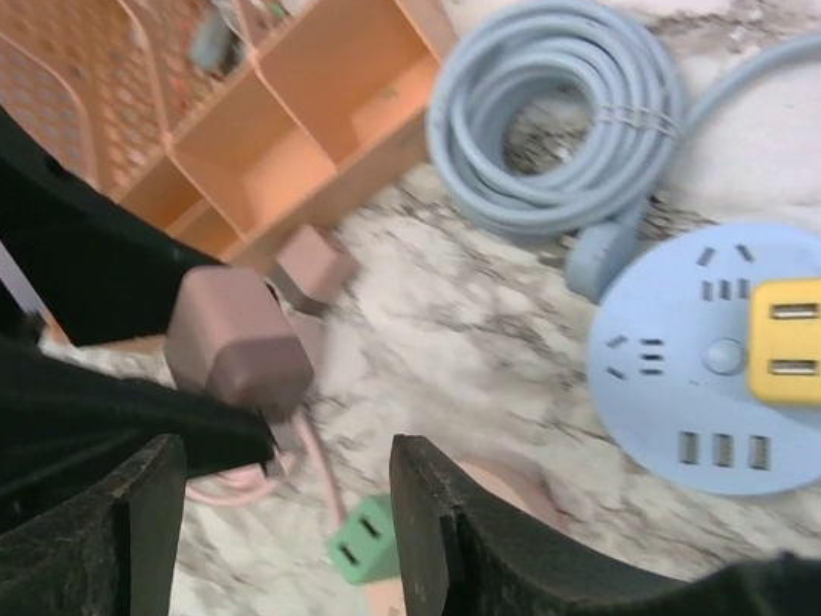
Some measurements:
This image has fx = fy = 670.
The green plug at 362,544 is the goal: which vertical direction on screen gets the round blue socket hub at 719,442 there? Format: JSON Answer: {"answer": "down"}
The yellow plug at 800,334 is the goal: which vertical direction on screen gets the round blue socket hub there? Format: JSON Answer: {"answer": "up"}
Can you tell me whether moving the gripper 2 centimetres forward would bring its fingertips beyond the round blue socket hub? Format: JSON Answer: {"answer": false}
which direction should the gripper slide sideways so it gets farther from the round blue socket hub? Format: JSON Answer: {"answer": "left"}
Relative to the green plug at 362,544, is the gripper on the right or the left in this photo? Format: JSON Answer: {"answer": "left"}
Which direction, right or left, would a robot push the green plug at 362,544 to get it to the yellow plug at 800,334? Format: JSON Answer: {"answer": "right"}
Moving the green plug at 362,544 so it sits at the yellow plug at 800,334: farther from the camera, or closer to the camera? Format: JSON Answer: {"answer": "closer"}
